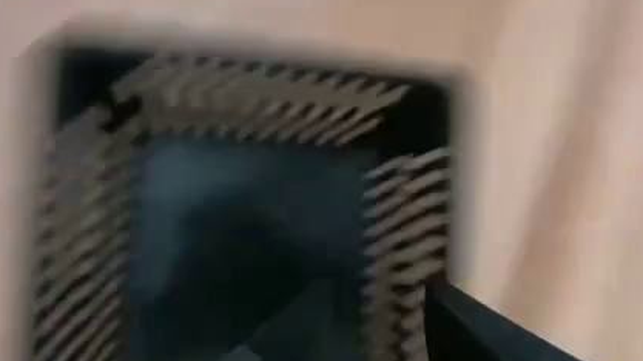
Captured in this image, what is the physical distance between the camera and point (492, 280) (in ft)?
0.66

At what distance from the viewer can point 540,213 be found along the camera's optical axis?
20.9 cm

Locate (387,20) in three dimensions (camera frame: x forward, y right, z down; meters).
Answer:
(0.202, 0.026, -0.063)

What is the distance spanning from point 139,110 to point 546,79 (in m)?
0.17

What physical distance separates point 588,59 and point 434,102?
80 millimetres

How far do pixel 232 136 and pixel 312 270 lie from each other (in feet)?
0.18

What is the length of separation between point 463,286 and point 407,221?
36mm

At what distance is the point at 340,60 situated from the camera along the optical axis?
196 millimetres

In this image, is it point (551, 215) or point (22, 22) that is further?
point (551, 215)

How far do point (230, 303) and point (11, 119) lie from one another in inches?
3.72

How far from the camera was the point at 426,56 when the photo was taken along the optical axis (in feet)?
0.67

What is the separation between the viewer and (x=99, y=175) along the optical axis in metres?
0.17

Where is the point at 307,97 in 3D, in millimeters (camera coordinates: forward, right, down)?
(188, -5, -30)

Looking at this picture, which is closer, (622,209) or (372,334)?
(372,334)

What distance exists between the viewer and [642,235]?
220mm

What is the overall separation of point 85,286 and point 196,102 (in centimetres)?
7.1

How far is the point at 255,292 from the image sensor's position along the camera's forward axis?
17.3cm

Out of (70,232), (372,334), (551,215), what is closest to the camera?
(70,232)

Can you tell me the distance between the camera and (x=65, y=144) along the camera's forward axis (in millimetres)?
168

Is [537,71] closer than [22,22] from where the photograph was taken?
No

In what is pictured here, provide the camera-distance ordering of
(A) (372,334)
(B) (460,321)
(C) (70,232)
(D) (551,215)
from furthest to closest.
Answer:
(D) (551,215) > (A) (372,334) > (C) (70,232) > (B) (460,321)

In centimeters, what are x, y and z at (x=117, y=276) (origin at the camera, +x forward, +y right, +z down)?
(16.2, -6.6, 3.2)

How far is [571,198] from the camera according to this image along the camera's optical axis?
21.4cm
